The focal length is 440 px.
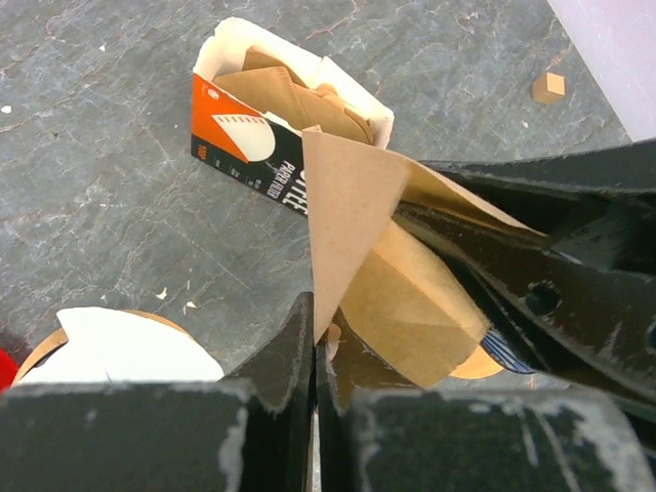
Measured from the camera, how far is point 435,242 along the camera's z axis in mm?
156

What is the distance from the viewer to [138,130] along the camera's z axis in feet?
1.298

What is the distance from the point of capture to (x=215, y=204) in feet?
1.325

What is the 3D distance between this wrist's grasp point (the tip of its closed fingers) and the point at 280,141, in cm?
19.6

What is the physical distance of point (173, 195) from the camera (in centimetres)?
39.4

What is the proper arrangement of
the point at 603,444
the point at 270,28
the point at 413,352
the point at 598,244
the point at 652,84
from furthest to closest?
1. the point at 652,84
2. the point at 270,28
3. the point at 413,352
4. the point at 598,244
5. the point at 603,444

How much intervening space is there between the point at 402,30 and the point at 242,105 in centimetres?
29.7

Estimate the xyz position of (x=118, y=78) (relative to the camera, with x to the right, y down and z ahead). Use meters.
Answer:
(-0.191, -0.153, 0.400)

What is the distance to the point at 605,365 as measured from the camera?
0.270ft

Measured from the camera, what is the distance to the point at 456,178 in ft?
0.497

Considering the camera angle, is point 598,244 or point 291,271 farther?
point 291,271

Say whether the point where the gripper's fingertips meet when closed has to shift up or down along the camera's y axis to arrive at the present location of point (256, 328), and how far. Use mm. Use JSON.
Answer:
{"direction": "down", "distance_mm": 54}

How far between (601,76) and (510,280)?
624mm

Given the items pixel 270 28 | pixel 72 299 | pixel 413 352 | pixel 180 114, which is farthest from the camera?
pixel 270 28

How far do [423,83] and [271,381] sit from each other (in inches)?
19.19

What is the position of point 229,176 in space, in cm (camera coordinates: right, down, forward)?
(-9.2, -6.4, 41.2)

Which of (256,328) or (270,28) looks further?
(270,28)

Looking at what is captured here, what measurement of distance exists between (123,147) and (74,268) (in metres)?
0.113

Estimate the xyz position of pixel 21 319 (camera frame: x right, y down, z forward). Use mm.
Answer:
(-240, 57, 340)

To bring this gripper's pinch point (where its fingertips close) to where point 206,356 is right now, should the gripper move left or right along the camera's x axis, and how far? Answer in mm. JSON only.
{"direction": "left", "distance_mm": 55}

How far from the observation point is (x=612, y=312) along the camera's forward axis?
3.42 inches

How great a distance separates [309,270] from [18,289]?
239mm

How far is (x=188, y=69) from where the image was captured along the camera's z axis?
1.381 feet

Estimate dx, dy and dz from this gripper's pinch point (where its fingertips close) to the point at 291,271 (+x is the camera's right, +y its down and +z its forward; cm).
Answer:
(-3.0, 0.4, 26.5)

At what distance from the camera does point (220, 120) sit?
328 millimetres

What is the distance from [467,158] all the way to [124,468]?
0.514m

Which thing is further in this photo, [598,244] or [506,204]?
[506,204]
